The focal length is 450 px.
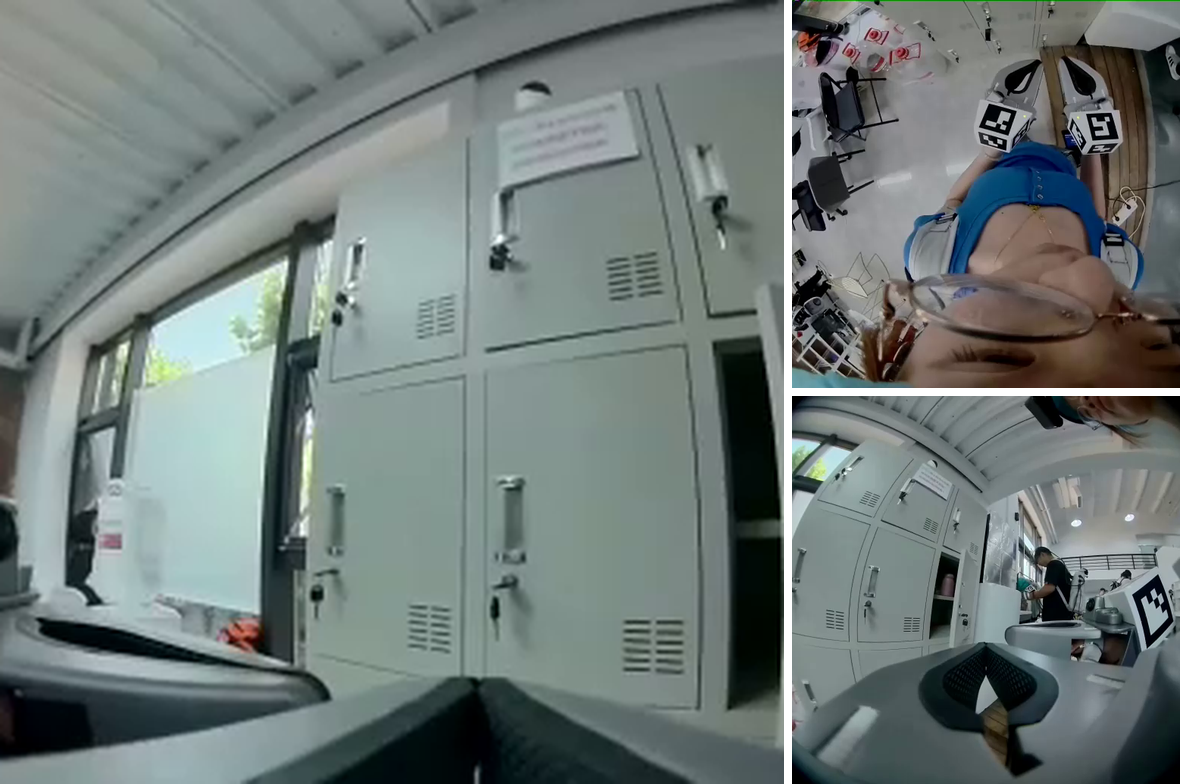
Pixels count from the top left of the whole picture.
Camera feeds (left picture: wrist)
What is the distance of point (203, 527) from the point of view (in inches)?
89.65

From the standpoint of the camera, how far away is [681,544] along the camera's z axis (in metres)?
0.397

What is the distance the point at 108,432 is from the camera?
3.343m

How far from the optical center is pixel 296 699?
0.101m

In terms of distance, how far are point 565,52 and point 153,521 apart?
219.3 cm

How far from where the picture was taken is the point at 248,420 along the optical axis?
2252 millimetres

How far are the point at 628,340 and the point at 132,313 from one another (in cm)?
372.6

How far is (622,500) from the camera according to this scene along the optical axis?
450 mm

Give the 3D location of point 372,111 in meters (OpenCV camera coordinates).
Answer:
(-0.112, -1.164, 1.765)

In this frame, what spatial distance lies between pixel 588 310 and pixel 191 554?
7.917ft

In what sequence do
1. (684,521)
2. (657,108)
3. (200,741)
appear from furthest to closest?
(657,108), (684,521), (200,741)

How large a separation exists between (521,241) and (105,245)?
3.407 meters

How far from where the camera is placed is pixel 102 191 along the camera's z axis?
2491mm

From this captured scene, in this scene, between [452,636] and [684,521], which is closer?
[684,521]

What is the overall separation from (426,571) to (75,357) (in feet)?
14.177

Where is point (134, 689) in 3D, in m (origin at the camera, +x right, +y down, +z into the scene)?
(-0.062, 0.065, 0.085)

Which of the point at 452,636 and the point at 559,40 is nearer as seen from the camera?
the point at 452,636

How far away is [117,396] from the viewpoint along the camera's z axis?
3.412 meters

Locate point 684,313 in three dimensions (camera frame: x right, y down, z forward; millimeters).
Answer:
(343, -104, 464)

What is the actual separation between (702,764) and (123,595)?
182.1cm

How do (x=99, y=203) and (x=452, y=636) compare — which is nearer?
(x=452, y=636)

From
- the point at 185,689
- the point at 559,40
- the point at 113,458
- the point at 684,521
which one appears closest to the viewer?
the point at 185,689

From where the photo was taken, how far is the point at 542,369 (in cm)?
55.6
